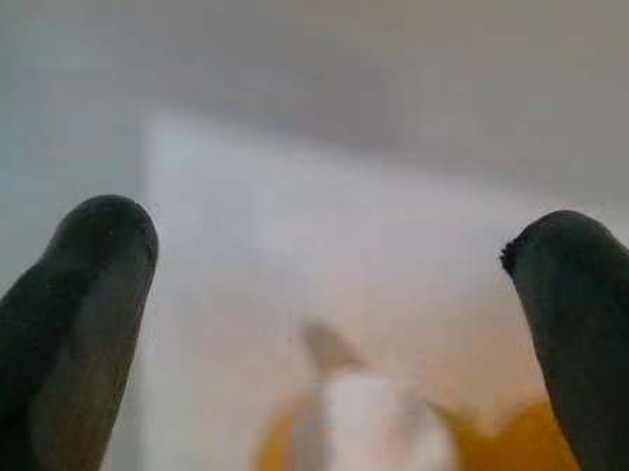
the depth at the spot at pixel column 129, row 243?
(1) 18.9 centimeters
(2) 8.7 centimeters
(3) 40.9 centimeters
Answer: 2
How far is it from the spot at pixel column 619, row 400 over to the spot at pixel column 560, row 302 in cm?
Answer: 1.8 centimeters
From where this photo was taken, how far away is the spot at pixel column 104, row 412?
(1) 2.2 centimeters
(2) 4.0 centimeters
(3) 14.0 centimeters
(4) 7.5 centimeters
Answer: 4
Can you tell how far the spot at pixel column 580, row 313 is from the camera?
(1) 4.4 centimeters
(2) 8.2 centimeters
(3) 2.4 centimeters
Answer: 2
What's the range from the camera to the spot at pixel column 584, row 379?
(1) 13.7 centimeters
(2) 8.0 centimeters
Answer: 2
